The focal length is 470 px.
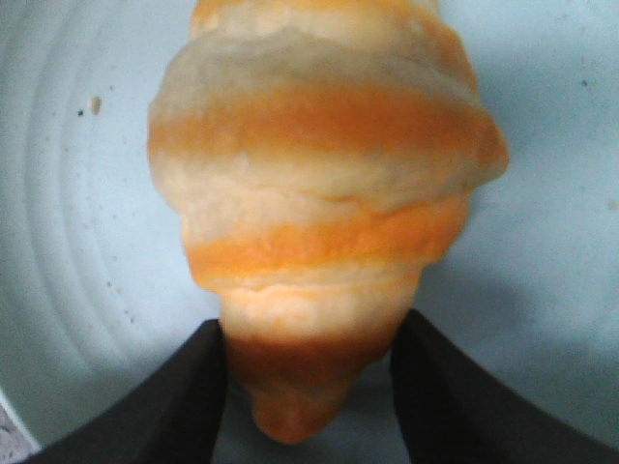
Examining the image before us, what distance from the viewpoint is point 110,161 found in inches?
5.37

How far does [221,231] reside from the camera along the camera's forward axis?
88mm

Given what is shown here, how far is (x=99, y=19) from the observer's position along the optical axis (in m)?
0.143

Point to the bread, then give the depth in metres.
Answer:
(319,223), 0.084 metres

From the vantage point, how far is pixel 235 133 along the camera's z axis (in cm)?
8.2

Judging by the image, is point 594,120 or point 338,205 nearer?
point 338,205

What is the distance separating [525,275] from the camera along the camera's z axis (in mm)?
131

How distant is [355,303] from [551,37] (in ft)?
0.341

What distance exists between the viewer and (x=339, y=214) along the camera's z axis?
8.5 centimetres

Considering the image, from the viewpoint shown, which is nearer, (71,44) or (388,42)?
(388,42)

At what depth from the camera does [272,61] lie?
8.6cm

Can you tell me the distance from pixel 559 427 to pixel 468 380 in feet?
0.054

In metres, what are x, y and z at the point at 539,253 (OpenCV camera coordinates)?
(0.062, 0.009, 0.131)

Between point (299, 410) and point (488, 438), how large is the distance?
0.048 metres

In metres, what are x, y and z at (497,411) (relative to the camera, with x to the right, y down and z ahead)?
(0.028, 0.029, 0.073)

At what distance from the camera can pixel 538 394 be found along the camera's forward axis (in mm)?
121

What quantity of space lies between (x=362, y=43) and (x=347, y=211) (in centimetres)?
3.2

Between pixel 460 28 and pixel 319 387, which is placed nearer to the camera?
pixel 319 387
